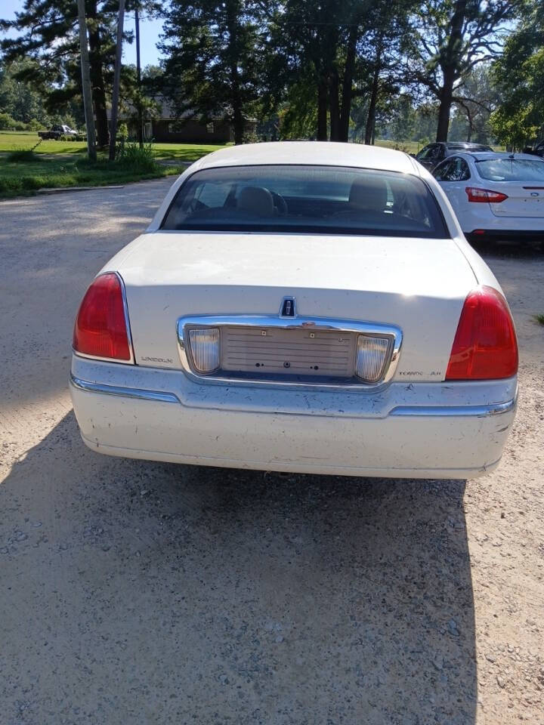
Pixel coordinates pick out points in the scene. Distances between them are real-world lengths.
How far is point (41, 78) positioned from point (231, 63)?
11566mm

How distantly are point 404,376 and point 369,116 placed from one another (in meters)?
39.2

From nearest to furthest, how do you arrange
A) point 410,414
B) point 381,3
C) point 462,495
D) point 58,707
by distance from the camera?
point 58,707, point 410,414, point 462,495, point 381,3

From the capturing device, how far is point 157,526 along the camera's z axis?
2658mm

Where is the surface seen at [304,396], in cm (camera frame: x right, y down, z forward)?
(12, 13, 221)

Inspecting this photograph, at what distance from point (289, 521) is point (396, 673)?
0.88 meters

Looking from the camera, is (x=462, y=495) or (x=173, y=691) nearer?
(x=173, y=691)

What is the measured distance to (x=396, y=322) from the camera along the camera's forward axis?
215 centimetres

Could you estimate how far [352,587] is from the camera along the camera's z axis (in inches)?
91.4

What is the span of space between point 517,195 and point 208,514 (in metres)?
7.20

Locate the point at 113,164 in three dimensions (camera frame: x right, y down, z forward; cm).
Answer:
(-593, -743, 2230)

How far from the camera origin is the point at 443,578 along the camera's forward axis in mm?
2385

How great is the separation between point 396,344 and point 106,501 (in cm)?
157

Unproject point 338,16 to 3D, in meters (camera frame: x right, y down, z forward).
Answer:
(3.55, -18.54, 31.92)

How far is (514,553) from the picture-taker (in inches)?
99.7

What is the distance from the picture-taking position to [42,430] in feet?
11.3

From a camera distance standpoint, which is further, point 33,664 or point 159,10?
point 159,10

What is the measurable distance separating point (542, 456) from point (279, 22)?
119ft

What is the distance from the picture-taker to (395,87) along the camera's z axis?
37.0 metres

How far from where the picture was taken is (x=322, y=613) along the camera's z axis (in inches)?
86.3

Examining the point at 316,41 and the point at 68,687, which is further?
the point at 316,41

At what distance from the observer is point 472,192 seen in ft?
27.6

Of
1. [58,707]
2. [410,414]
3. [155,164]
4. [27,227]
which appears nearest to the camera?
[58,707]
